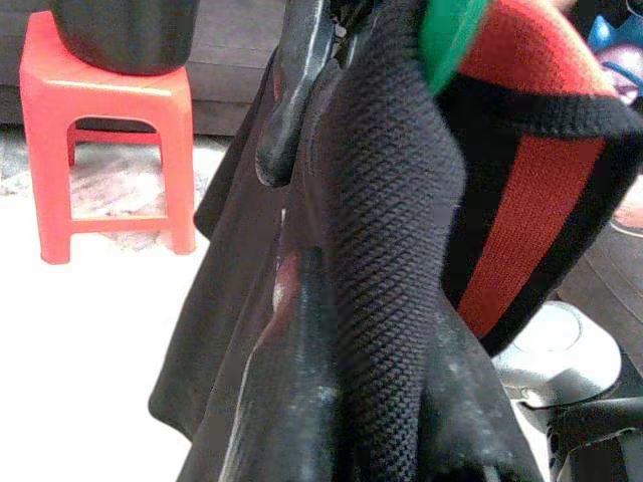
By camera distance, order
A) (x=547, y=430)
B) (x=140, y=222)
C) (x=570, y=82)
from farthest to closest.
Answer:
(x=140, y=222) → (x=547, y=430) → (x=570, y=82)

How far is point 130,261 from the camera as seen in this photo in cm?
93.5

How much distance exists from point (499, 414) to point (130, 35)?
0.799m

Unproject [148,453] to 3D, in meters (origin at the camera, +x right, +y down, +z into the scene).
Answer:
(-0.312, 0.377, 0.714)

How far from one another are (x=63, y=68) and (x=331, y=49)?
732 millimetres

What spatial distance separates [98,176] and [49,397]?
1.864 feet

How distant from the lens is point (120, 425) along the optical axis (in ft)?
2.383

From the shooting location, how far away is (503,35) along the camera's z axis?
0.057m

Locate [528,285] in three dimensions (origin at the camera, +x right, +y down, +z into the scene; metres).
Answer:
(0.042, 0.009, 0.083)

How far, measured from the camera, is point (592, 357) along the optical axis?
291 millimetres

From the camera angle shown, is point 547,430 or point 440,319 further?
point 547,430

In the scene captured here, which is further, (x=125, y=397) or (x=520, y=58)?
(x=125, y=397)

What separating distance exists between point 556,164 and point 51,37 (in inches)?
34.74

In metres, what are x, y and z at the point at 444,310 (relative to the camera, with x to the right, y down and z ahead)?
(0.020, 0.012, 0.068)

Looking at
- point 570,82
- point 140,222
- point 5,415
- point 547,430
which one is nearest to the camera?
point 570,82

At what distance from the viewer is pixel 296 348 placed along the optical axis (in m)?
0.058

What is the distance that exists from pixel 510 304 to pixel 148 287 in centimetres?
93.8

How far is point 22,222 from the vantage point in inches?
35.10

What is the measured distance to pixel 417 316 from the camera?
55 mm

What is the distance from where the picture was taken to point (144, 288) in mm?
907

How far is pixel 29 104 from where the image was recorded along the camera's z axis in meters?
0.658

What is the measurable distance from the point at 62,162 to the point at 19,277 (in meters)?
0.274

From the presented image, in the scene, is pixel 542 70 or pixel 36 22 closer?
pixel 542 70
